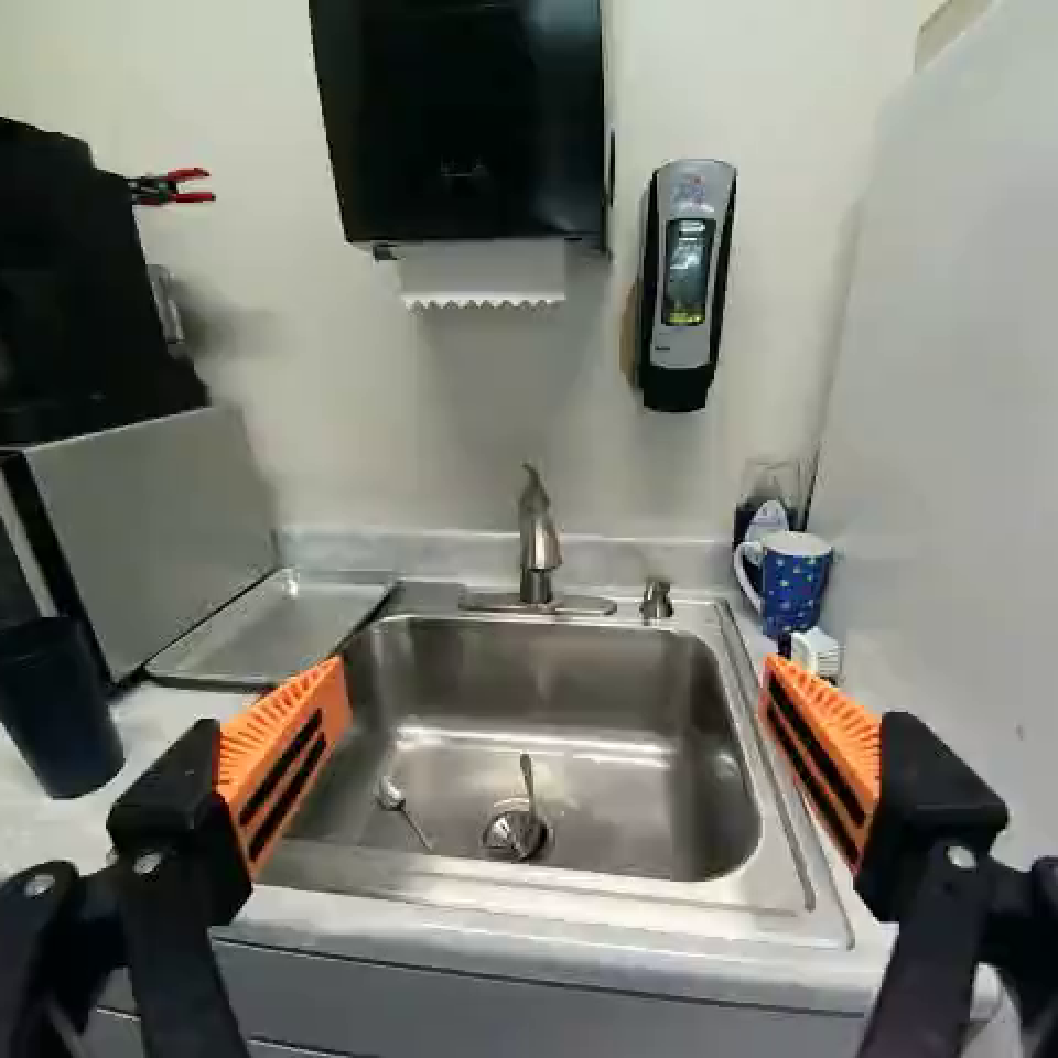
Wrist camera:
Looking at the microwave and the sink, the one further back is the microwave.
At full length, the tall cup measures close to 18 cm.
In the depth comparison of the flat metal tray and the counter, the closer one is the counter.
